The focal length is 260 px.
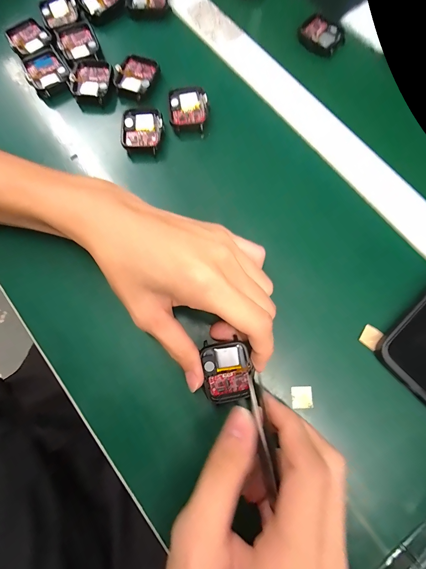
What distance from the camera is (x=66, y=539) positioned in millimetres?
295

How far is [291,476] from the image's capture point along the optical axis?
0.132 meters

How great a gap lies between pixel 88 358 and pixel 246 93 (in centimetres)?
29.8

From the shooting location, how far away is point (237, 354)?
0.196m

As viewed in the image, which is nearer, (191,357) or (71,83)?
(191,357)

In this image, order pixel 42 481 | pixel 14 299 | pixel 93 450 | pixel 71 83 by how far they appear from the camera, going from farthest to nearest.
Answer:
pixel 93 450, pixel 42 481, pixel 71 83, pixel 14 299

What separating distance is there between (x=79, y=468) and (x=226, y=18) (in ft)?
1.827

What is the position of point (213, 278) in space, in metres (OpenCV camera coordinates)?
(0.000, -0.003, 0.150)

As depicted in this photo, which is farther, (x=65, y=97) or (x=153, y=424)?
(x=65, y=97)

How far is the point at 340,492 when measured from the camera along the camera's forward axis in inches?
5.36

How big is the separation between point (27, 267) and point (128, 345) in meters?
0.109

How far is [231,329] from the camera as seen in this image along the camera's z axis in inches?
7.83

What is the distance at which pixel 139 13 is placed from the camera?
28.0 centimetres

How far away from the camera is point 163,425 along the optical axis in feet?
0.643

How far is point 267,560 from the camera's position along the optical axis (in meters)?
0.116

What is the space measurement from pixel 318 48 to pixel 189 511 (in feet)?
1.351

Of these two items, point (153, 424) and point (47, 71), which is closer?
point (153, 424)

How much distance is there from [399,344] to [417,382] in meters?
0.031

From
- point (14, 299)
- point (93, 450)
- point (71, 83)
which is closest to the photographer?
point (14, 299)

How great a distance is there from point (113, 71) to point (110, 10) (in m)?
0.086

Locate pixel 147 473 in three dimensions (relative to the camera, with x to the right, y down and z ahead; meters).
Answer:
(-0.046, 0.132, 0.182)

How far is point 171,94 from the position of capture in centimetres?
24.7

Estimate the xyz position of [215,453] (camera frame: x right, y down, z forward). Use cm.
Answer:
(0.1, 9.8, 15.0)
